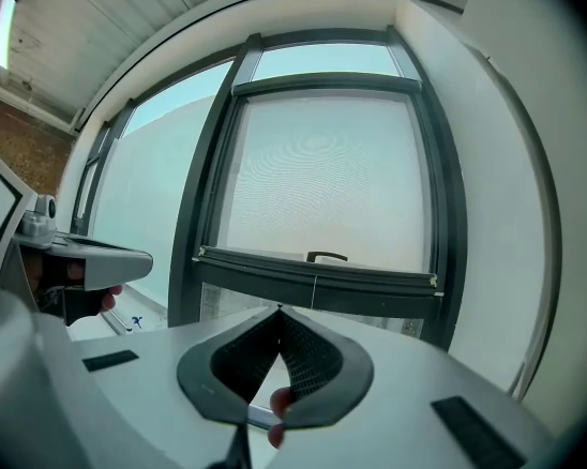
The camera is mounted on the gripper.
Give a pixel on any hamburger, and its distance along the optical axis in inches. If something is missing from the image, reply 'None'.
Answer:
None
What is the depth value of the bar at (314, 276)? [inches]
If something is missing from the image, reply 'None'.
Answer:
18.0 inches
